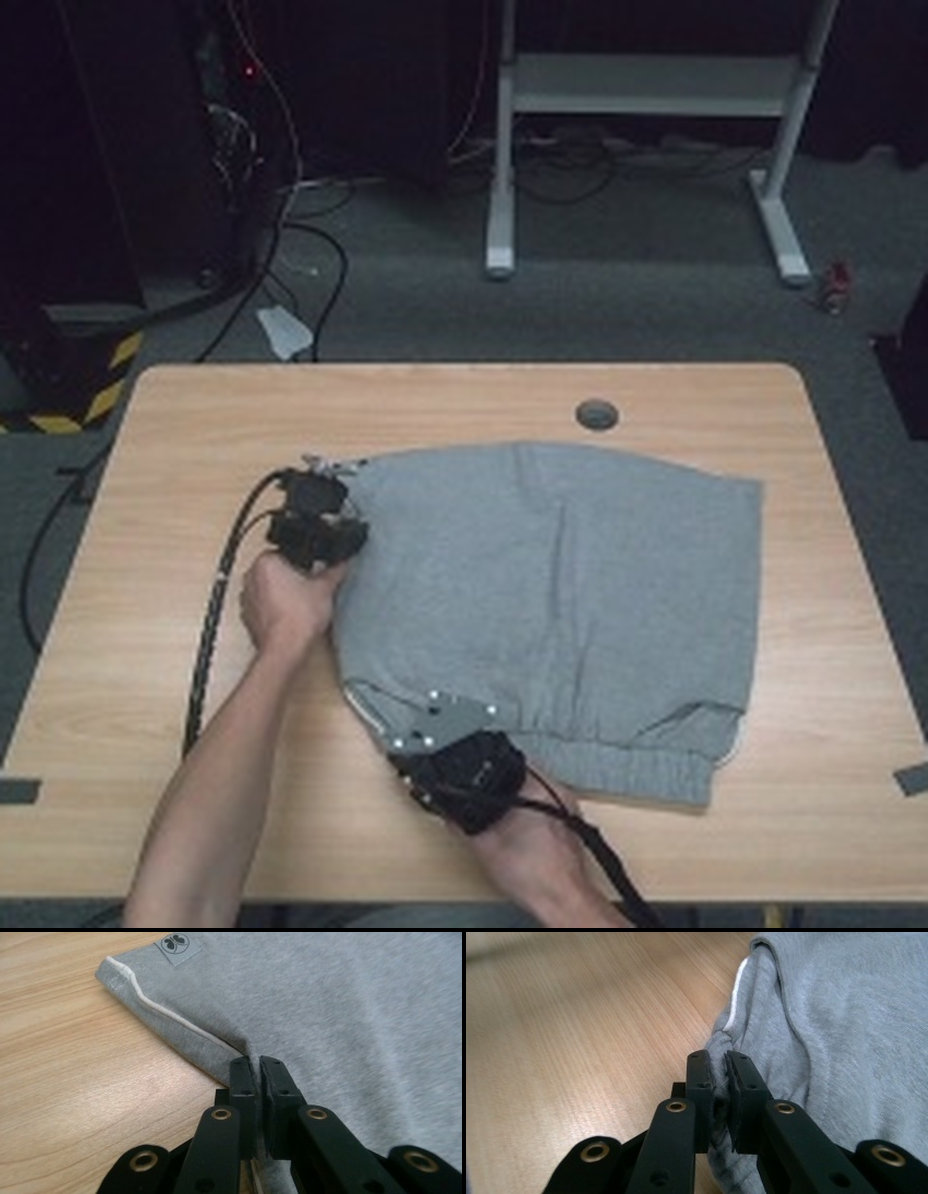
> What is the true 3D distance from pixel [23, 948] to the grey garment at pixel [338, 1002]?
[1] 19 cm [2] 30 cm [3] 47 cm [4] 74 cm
1
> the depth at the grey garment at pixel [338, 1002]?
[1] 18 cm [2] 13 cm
2
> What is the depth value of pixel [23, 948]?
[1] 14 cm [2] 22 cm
1
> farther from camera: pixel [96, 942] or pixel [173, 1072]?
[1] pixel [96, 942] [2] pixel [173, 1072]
1
